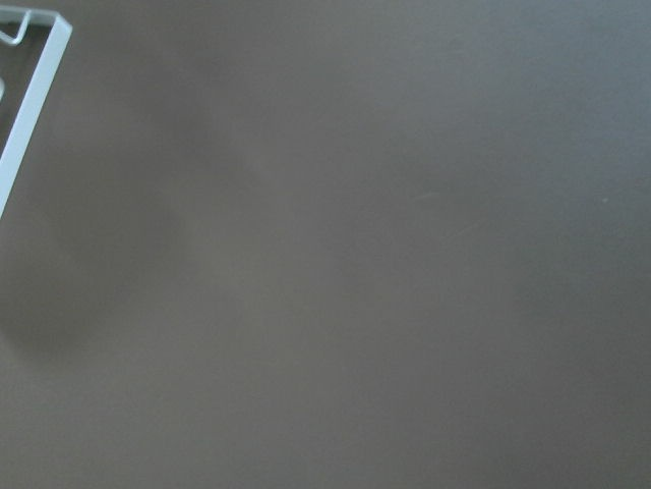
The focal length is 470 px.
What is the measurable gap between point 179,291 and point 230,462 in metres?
0.095

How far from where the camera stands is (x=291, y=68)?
303 mm

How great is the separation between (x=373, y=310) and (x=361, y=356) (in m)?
0.025

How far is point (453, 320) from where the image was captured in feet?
0.807

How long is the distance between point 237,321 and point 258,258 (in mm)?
37

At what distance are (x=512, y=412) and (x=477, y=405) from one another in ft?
0.054

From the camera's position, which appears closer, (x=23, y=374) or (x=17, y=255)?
(x=23, y=374)

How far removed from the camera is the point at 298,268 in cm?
26.4

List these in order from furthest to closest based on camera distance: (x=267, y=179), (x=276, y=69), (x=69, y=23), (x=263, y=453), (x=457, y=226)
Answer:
(x=69, y=23)
(x=276, y=69)
(x=267, y=179)
(x=457, y=226)
(x=263, y=453)

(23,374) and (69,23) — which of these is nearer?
(23,374)

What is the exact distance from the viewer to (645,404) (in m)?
0.226

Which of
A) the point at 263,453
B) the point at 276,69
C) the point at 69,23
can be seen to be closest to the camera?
the point at 263,453

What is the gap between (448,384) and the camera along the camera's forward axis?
237 mm

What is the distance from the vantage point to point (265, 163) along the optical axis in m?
0.286

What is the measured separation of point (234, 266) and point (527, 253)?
6.34 inches

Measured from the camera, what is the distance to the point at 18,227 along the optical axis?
0.298 m

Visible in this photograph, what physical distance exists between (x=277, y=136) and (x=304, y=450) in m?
0.179

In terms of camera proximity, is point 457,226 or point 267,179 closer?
point 457,226

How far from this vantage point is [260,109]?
0.297 m

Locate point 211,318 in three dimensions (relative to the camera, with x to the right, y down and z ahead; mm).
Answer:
(-64, 39, 263)

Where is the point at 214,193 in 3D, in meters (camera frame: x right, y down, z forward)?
(-0.067, -0.033, 0.285)

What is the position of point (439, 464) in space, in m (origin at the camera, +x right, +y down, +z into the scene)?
(0.055, 0.104, 0.228)

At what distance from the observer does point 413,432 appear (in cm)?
23.3
